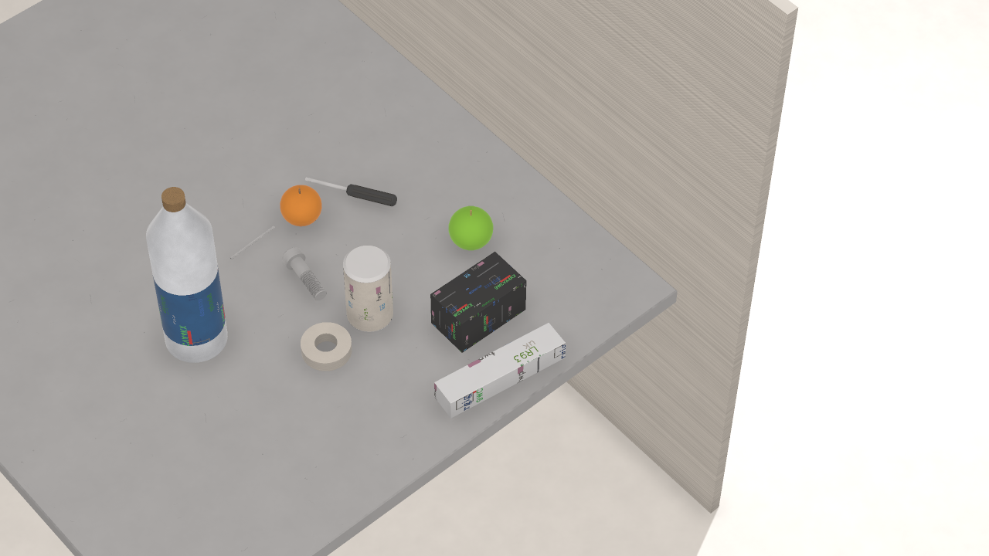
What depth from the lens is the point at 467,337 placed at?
10.322 ft

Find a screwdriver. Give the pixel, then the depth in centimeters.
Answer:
[362,192], 332.1 centimeters

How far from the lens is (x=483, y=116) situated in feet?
12.26

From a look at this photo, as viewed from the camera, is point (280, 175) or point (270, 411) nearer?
point (270, 411)

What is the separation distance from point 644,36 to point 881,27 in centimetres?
149.7

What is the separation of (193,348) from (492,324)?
418mm

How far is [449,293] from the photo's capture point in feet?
10.31

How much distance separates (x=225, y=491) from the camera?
3.02 meters

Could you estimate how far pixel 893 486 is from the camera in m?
3.91

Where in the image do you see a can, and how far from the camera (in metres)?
(368, 288), 3.102 metres

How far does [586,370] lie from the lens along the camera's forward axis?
3.95 metres

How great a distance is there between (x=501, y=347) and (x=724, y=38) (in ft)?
1.72

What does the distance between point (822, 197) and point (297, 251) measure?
1.41 m

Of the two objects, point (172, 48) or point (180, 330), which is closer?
point (180, 330)

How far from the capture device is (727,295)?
11.244 ft

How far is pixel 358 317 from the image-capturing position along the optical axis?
3161 mm

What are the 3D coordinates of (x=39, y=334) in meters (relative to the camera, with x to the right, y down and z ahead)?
(-0.642, 0.080, 3.180)

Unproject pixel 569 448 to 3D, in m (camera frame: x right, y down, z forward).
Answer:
(0.132, 0.299, 3.956)

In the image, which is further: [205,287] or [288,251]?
[288,251]
